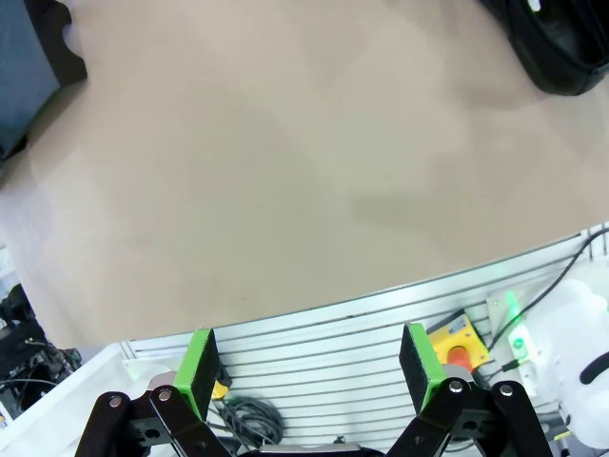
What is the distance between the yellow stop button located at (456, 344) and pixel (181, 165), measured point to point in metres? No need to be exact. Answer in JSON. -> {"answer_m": 0.45}
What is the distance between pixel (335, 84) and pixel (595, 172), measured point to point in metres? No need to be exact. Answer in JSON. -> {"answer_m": 0.30}
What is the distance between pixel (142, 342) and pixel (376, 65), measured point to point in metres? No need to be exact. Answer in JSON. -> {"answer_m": 0.73}
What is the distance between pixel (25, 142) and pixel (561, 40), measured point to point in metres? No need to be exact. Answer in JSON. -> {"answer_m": 0.78}
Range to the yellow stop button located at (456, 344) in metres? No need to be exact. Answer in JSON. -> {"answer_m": 0.45}
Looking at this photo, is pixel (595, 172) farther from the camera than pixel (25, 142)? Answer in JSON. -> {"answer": false}
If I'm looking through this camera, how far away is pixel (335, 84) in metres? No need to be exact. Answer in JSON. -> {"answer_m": 0.33}
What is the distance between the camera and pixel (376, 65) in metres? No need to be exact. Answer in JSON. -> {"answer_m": 0.31}
